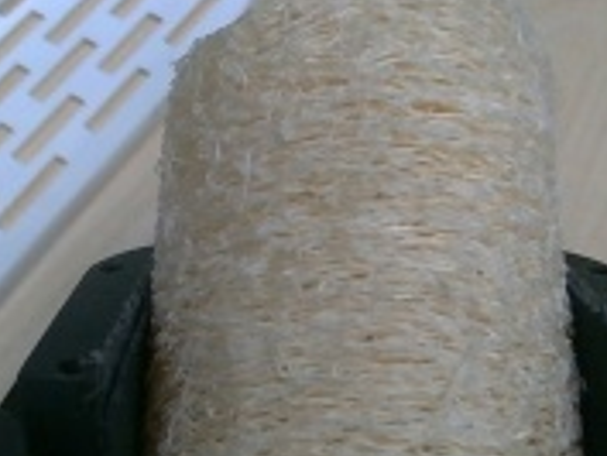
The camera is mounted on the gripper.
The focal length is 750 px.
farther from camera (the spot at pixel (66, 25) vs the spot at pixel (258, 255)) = the spot at pixel (66, 25)
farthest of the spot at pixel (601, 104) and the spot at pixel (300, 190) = the spot at pixel (601, 104)
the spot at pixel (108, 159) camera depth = 6.8 inches
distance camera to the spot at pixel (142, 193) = 6.8 inches
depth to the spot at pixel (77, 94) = 7.3 inches
